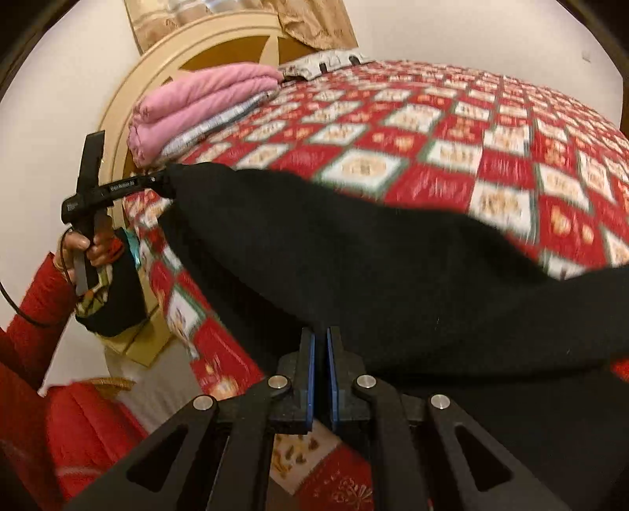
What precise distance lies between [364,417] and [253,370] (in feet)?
0.46

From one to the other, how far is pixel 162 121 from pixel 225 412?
76.5 cm

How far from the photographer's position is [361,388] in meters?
0.07

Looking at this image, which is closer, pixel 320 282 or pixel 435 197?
pixel 320 282

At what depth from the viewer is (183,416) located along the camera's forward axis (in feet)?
0.18

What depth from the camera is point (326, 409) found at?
0.12 m

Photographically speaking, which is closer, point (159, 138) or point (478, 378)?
point (478, 378)

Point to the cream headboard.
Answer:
[157,70]

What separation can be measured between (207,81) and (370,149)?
2.060ft

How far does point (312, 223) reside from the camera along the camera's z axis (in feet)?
0.62

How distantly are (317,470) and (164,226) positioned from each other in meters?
0.39

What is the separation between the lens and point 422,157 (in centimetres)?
26.9

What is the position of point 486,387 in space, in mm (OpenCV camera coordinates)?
(103, 71, 108)

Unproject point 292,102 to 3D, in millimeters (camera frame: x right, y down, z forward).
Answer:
(-74, -499, 590)

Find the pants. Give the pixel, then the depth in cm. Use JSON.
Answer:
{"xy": [394, 255], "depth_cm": 16.8}

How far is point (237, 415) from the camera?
58 millimetres

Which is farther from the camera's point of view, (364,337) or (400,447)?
(364,337)

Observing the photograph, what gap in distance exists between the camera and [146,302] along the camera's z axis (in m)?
0.68

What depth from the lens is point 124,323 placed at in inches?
23.32
